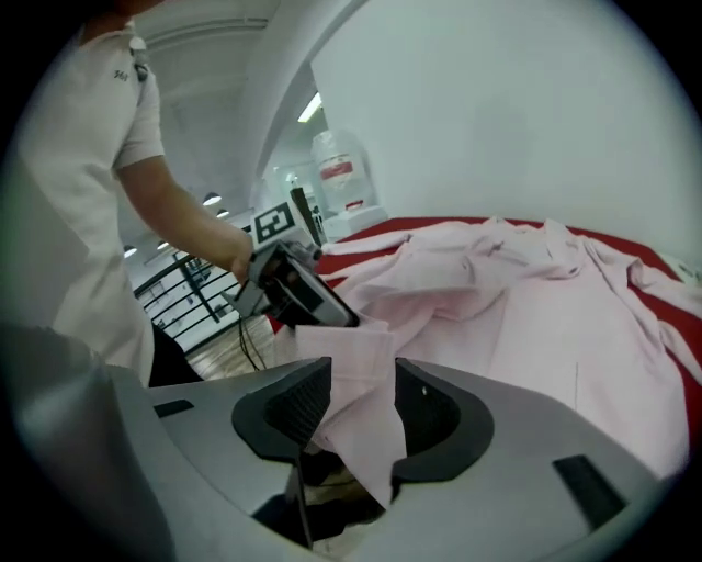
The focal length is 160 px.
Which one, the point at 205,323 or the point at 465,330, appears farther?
the point at 205,323

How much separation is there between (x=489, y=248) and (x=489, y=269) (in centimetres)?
9.7

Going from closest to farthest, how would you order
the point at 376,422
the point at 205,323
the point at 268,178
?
the point at 376,422 < the point at 205,323 < the point at 268,178

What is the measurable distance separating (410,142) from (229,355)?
7.251 feet

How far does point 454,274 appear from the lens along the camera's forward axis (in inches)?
10.45

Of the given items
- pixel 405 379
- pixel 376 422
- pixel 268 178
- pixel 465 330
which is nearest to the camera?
pixel 405 379

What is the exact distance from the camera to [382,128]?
67.9cm

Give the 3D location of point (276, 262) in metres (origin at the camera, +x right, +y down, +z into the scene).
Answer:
(-0.099, -0.020, 0.189)

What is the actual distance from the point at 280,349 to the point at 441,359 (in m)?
0.210

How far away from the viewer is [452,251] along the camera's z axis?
332 mm

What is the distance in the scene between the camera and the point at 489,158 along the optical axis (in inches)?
16.95

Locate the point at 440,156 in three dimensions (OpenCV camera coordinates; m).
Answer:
(0.348, -0.522, 0.568)

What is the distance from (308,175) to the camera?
3724mm

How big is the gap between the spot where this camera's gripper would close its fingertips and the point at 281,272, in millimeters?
134

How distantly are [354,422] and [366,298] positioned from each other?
0.183 m

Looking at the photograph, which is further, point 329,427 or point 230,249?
point 230,249

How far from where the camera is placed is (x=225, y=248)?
194 mm

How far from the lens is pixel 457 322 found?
184mm

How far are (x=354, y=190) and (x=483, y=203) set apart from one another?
61.4 cm

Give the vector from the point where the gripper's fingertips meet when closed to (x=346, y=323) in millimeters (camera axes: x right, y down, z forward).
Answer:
(-6, -6, 66)

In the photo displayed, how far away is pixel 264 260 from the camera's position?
0.577 feet

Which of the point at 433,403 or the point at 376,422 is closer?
the point at 433,403

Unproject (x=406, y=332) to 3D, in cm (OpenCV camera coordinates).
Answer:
(5.8, 6.4, 19.1)

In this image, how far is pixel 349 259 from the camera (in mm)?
481

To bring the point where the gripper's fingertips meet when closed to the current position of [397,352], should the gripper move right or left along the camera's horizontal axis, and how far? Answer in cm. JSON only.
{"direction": "right", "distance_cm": 5.0}

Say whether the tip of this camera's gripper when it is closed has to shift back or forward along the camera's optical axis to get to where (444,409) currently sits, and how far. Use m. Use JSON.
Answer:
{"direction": "back", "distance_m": 0.055}

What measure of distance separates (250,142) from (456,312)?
3.634 meters
